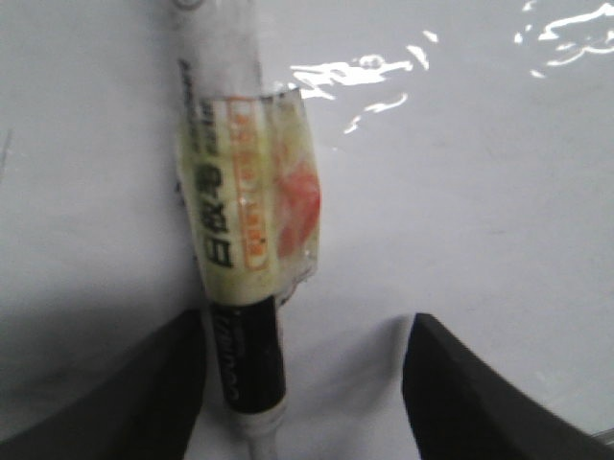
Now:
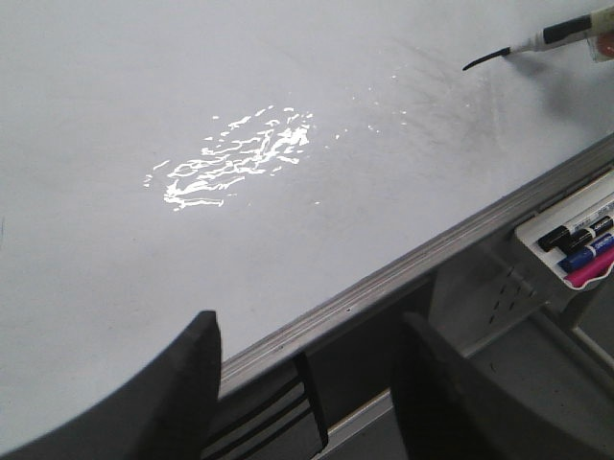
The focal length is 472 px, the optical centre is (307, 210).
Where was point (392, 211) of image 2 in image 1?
out of view
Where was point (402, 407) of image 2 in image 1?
on the gripper
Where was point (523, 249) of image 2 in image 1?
out of view
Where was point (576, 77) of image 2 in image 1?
out of view
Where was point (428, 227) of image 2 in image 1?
out of view
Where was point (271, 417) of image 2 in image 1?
out of view
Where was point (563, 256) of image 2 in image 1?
out of view
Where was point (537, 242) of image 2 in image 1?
out of view
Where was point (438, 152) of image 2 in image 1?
out of view
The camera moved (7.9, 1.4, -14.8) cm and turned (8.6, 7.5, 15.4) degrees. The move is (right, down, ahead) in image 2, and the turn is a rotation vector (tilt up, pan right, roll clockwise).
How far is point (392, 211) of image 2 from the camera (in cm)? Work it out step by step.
Match in image 1: out of view, so can't triangulate
Depth by eye ≈ 31.9 cm
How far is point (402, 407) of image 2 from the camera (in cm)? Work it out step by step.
Match in image 1: it moves with the camera, so can't triangulate
Depth by eye ≈ 10.4 cm
